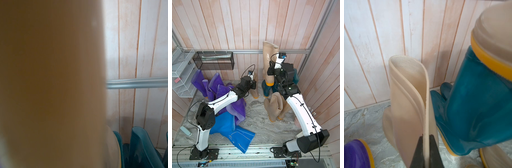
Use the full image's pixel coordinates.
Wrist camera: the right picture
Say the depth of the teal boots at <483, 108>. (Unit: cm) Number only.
17.4
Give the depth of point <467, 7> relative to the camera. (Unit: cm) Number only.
31.8
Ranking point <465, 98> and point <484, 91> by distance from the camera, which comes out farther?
point <465, 98>
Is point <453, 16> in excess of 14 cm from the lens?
yes
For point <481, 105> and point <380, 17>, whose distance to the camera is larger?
point <380, 17>
